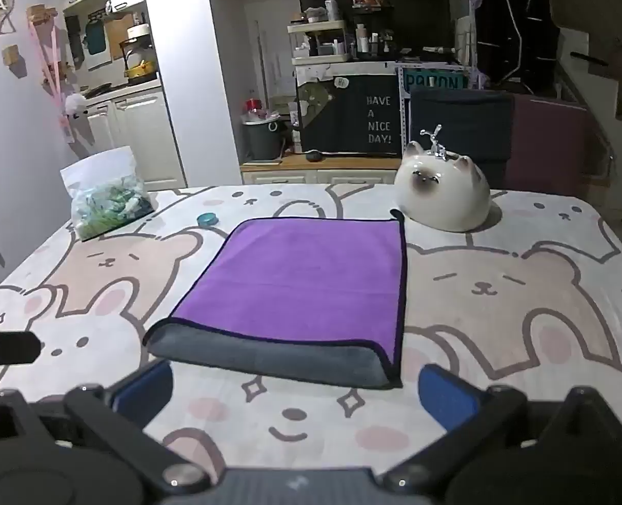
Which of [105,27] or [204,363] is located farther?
[105,27]

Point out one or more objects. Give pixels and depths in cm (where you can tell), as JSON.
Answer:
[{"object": "teal lid", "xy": [206, 219], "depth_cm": 70.1}, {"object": "towel", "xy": [297, 283], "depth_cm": 51.4}, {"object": "table", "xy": [528, 299], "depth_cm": 44.3}, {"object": "clear plastic bag", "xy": [110, 202]}]

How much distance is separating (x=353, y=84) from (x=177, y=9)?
1164 millimetres

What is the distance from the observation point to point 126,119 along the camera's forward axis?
7.768ft

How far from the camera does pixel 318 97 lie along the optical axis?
2.161 metres

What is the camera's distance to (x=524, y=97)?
1635 millimetres

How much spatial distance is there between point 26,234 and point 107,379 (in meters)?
0.876

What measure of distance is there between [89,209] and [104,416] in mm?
766

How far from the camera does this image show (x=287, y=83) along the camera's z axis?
250.0 centimetres

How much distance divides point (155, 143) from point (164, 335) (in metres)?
2.383

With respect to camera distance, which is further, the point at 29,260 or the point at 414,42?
the point at 414,42

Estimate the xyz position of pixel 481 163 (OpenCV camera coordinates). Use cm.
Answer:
(62.0, -33.0, 126.6)

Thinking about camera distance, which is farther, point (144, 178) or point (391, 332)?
point (144, 178)

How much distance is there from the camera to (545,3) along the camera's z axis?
1.387 meters

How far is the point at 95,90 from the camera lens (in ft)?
8.206

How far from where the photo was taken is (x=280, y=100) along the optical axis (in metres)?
2.552

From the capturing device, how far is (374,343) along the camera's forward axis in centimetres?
37.8

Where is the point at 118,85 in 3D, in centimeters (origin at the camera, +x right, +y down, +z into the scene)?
(-145.0, -130.7, 245.9)
